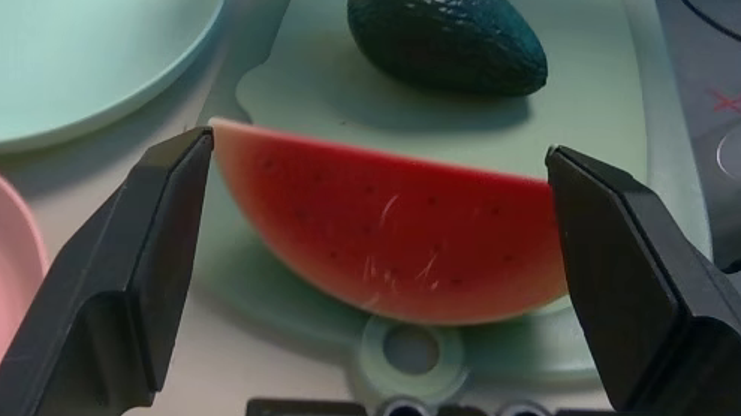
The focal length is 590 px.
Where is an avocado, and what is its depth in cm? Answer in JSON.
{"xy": [431, 23], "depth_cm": 25.0}
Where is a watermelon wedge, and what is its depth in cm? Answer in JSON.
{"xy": [422, 243], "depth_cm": 17.6}
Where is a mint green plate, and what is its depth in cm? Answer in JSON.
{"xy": [36, 26], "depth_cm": 33.1}
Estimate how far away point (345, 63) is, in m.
0.299
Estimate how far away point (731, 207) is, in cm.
38.1
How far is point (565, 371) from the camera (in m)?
0.198
